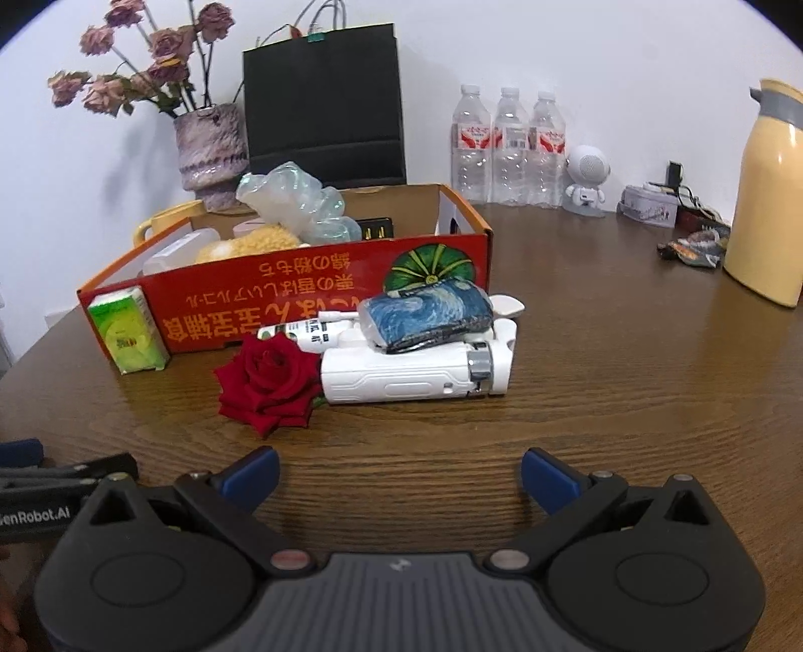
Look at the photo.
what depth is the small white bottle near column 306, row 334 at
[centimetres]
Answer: Roughly 22.5 centimetres from the viewpoint.
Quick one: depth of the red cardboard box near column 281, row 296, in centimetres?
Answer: Depth: 23.6 centimetres.
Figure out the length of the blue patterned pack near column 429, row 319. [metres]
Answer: Probably 0.072 metres.
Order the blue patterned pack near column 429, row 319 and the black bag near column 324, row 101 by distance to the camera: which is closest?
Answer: Going with the blue patterned pack.
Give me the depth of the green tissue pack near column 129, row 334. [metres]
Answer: Approximately 0.220 metres.
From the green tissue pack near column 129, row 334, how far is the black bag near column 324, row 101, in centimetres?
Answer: Close to 45.8 centimetres.
